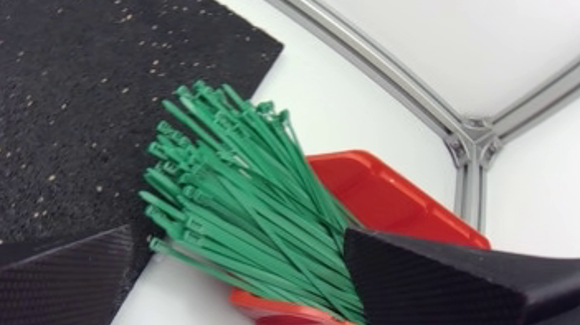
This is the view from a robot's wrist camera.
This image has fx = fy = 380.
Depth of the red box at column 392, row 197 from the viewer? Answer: 13.0 inches
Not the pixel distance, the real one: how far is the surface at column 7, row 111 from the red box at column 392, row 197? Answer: 14.2 inches
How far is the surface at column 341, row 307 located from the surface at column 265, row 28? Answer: 14.7 inches
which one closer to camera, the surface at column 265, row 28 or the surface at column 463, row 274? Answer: the surface at column 463, row 274
